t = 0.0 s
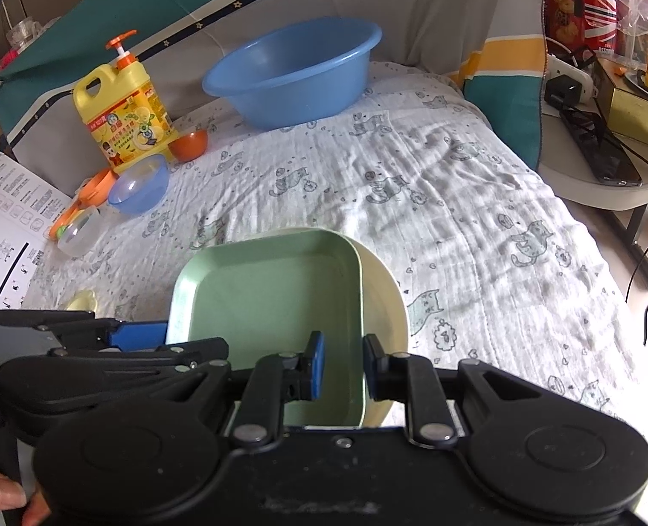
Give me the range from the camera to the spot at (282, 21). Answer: 0.455 m
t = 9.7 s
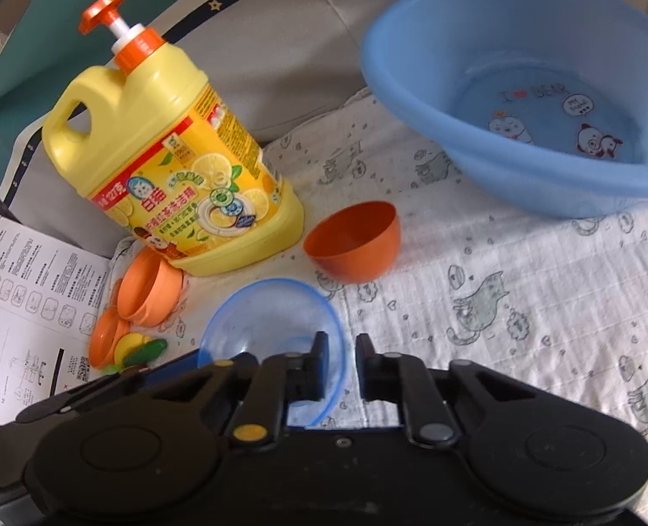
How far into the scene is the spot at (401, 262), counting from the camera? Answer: 0.216 m
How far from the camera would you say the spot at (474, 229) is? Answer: 0.200 m
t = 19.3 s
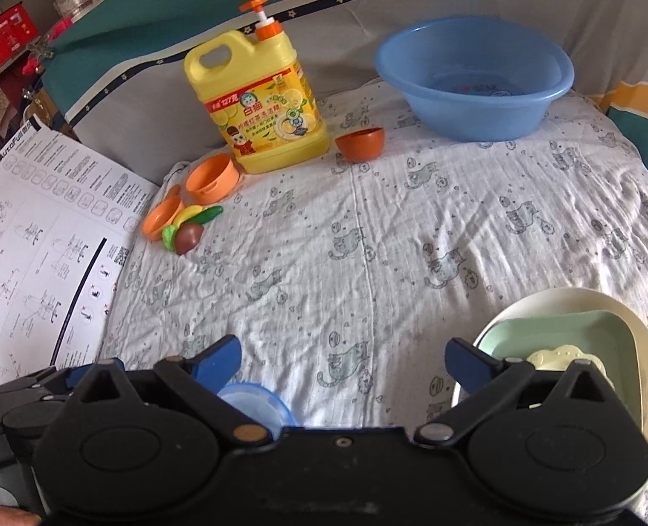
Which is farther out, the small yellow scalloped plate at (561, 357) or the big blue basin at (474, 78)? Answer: the big blue basin
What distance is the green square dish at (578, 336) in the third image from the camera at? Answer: 0.187 m
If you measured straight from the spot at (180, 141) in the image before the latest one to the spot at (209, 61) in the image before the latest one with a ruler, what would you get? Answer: 0.186 m
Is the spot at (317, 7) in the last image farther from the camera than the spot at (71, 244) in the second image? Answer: no
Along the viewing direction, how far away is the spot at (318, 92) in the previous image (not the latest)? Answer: 0.297 m
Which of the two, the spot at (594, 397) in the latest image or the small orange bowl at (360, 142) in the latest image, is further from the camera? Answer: the small orange bowl at (360, 142) in the latest image
